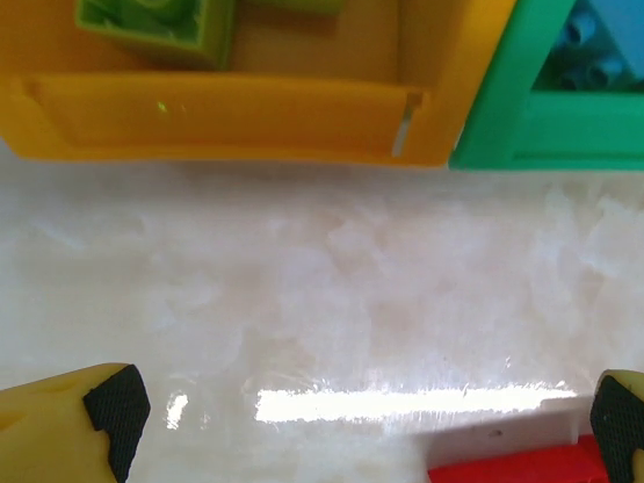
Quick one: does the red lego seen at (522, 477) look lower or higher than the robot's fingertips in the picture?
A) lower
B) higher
A) lower

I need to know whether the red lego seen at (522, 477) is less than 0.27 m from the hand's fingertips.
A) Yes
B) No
A) Yes

